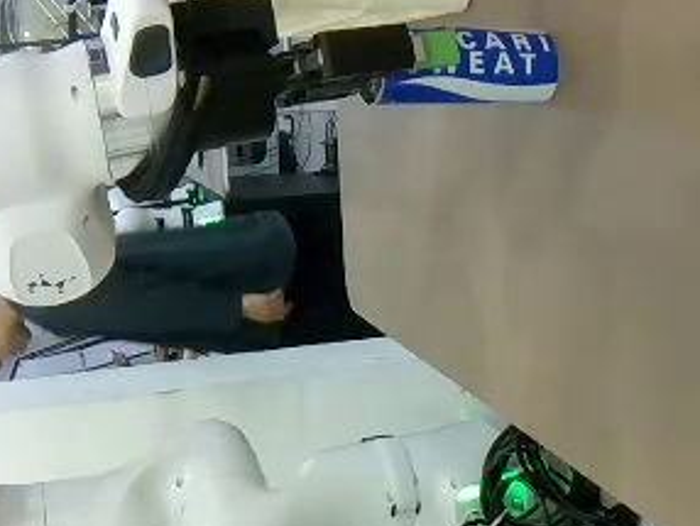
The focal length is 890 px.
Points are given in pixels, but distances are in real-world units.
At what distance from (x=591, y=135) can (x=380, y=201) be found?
1.411ft

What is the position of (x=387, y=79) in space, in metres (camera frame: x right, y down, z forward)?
(0.023, -0.113, 0.532)

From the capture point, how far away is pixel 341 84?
52.2 cm

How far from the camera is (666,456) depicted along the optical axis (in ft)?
1.66

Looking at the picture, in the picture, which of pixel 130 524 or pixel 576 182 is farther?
pixel 130 524

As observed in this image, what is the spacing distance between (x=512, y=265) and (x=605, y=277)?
0.13 metres

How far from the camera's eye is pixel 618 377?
555 millimetres

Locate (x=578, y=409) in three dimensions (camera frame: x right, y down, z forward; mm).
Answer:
(164, 103, 609)

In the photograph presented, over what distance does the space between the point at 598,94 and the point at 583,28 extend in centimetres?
4.7

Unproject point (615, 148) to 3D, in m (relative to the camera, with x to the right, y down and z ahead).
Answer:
(0.167, -0.075, 0.539)

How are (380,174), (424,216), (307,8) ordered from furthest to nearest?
(380,174) > (424,216) > (307,8)

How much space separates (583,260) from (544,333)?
82 millimetres

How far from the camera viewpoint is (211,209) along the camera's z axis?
3087mm

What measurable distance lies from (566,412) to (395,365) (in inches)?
58.07

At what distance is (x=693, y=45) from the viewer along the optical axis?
17.78 inches

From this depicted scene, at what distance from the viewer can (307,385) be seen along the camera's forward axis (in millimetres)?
2014

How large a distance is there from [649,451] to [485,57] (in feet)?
0.90

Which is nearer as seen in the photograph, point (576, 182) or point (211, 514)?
point (576, 182)

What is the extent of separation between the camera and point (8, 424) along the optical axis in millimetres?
1803

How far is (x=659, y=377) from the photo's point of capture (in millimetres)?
511

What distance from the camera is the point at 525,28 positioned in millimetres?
627

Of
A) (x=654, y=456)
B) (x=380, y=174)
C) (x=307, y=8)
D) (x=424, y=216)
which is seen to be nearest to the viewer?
(x=654, y=456)
